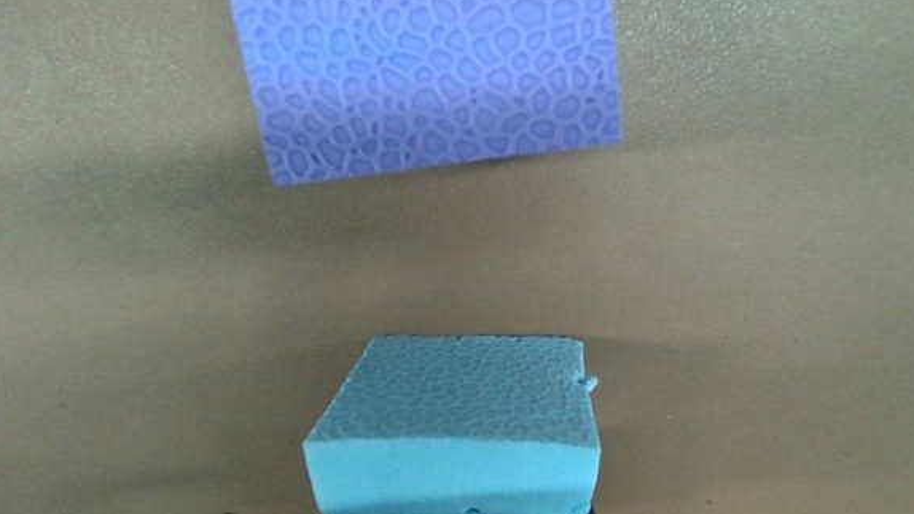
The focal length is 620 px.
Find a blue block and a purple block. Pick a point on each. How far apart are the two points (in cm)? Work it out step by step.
Blue block: pixel (454, 447), depth ~ 11.6 cm
Purple block: pixel (414, 42), depth ~ 13.4 cm
Difference in the image plane ~ 8.5 cm
Depth difference = 13.4 - 11.6 = 1.8 cm
Distance = sqrt(difference in the image plane**2 + depth difference**2) = sqrt(8.5**2 + 1.8**2) = 8.7 cm
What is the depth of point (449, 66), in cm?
13.6
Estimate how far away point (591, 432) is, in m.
0.122
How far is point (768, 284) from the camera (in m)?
0.169
